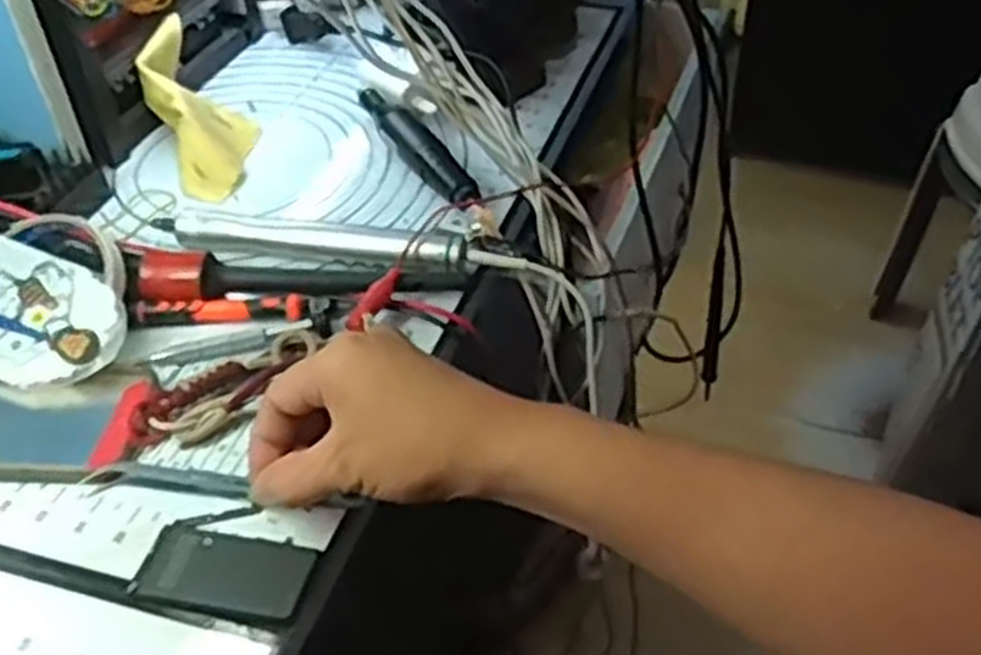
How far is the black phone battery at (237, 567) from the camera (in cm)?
43.6
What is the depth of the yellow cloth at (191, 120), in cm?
66.7
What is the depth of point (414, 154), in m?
0.65
